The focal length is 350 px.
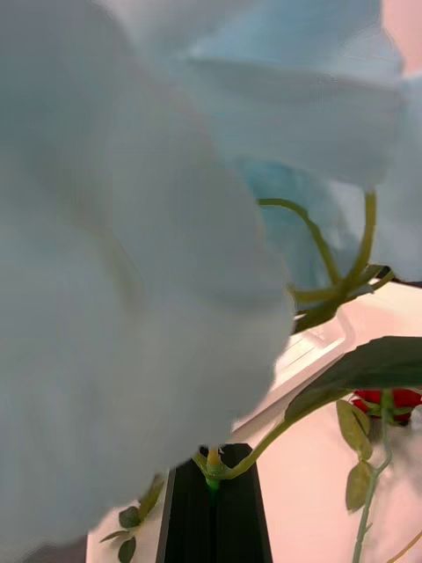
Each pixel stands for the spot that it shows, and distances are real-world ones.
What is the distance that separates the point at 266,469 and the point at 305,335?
29.6 cm

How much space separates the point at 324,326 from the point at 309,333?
0.068 meters

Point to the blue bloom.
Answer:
(132, 264)

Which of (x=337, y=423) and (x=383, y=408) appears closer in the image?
(x=383, y=408)

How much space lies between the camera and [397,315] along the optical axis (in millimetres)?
621

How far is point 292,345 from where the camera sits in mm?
699

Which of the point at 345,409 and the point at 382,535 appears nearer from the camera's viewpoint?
the point at 382,535

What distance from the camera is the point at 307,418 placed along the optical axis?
0.526 metres

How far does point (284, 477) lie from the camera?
45.9 cm

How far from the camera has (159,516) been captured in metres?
0.507

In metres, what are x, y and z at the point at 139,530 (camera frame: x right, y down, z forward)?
(-0.099, 0.365, 0.504)

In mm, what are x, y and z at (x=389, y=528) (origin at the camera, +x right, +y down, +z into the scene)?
(186, 250, 347)

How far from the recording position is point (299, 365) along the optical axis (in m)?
0.632

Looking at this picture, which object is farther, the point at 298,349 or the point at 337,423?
the point at 298,349

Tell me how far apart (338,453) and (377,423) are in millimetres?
65

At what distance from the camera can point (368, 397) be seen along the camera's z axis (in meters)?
0.443

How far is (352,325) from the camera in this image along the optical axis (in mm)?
667

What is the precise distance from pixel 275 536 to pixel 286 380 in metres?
0.220
